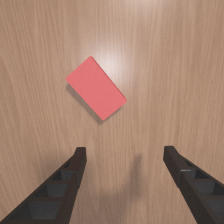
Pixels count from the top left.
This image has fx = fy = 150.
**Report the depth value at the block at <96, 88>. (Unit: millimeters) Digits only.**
161

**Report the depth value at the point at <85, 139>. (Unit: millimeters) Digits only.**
204

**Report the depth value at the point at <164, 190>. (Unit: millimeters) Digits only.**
234

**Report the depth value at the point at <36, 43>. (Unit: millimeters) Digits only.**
165

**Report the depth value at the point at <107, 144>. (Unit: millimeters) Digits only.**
206

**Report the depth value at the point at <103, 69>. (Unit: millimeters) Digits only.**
175

